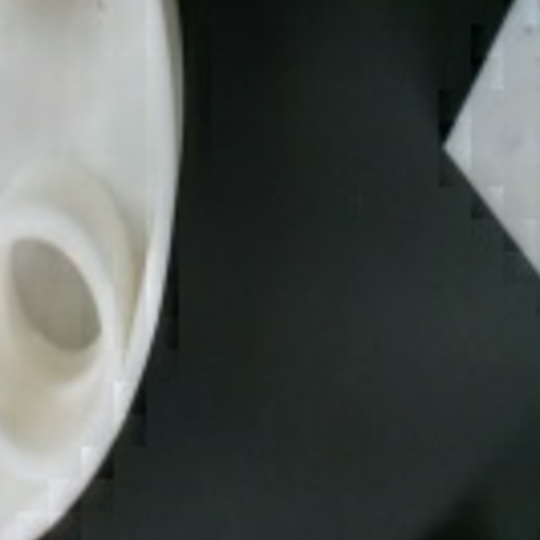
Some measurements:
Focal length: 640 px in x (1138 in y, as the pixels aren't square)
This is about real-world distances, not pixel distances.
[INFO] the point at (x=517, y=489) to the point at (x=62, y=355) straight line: 11.5 centimeters
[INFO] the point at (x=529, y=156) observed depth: 12.1 centimeters
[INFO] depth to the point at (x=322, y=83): 14.4 centimeters
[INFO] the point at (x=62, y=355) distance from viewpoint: 14.4 centimeters
